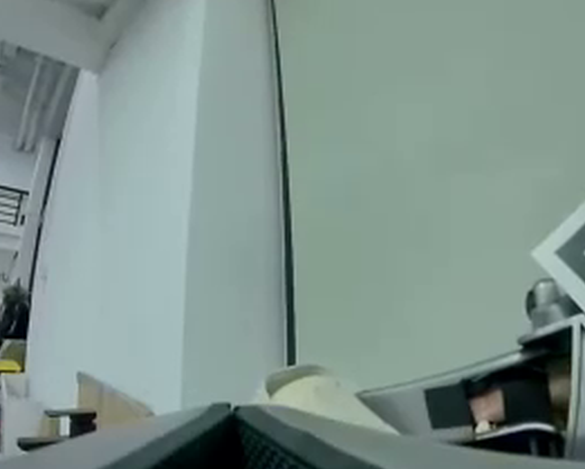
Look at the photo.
How far off is the point at <93, 104> from the point at <171, 218> (millimetres)?
=> 1665 mm
Is the point at <171, 218> in excess of 1000 mm from the lens?
=> no
Depth estimate for the point at <93, 104>, please. (Unit: millimetres)
=> 1741 mm
need distance the point at <229, 259> to the point at <77, 281>
(Unit: millimetres)
=> 918 mm
Who's closer to the camera, the point at <77, 281> or the point at <205, 236>?
=> the point at <205, 236>
